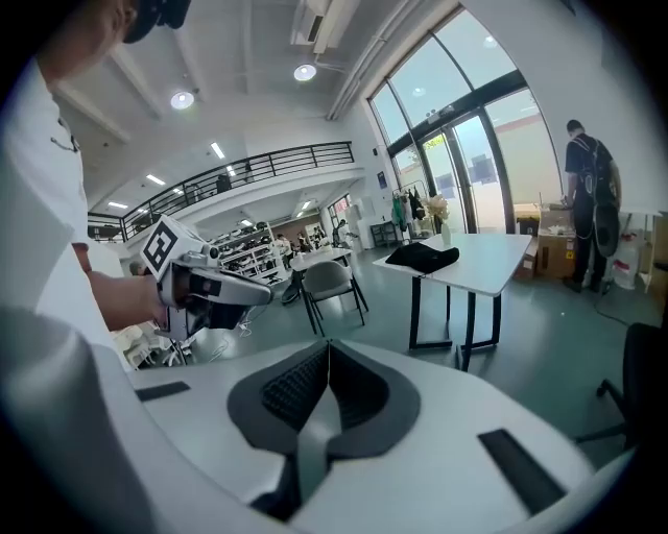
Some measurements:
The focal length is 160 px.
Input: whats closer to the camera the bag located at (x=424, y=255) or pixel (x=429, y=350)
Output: The bag located at (x=424, y=255).
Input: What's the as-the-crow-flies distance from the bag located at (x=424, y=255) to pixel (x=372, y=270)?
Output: 2.49m.
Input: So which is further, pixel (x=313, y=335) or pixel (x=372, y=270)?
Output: Pixel (x=372, y=270).
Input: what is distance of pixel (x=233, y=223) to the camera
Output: 4.99m.
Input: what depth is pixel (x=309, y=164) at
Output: 4.26m.
